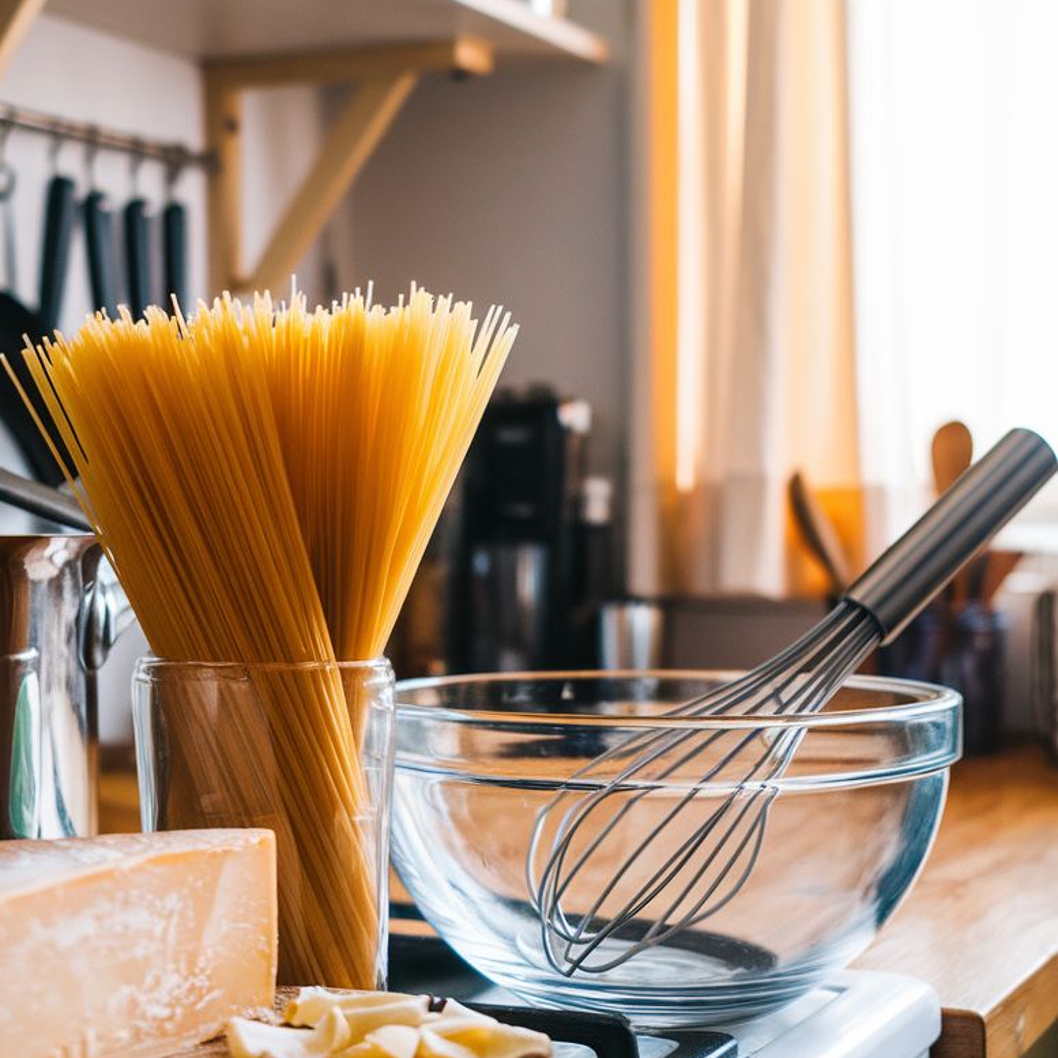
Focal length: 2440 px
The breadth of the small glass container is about 3.8 inches.
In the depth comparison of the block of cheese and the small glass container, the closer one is the block of cheese.
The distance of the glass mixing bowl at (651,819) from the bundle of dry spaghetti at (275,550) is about 7.8 inches.
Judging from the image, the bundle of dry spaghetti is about 9.7 inches long.
